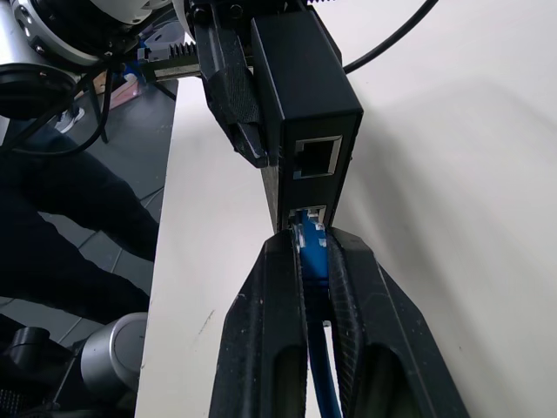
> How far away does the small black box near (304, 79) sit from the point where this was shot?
8.7 centimetres
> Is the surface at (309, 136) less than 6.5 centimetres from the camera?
No
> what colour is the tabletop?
white
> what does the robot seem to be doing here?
plugging or unplugging a network cable
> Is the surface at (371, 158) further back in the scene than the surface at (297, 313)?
Yes
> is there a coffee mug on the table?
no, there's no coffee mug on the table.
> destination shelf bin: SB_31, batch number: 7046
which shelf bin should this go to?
it should go to shelf bin SB_31.
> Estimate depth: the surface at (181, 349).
20.7 centimetres
